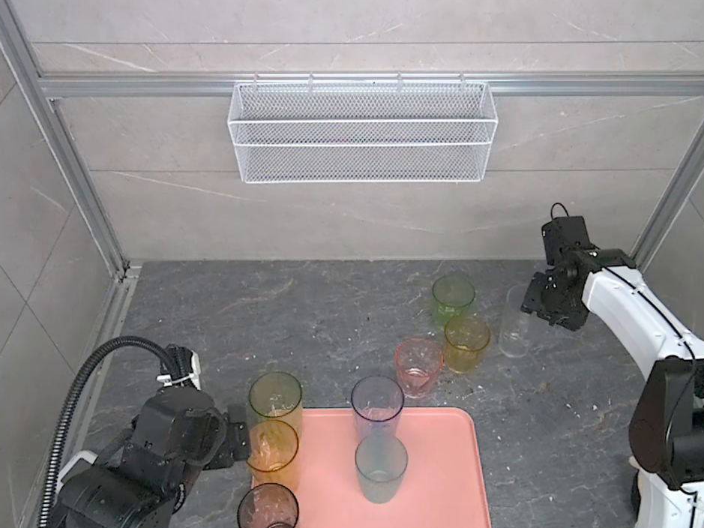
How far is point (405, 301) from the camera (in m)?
1.165
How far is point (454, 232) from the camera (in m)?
1.229
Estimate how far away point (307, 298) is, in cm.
117.2
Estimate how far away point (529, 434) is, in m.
0.968
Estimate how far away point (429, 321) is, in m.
1.133
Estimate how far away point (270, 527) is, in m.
0.846
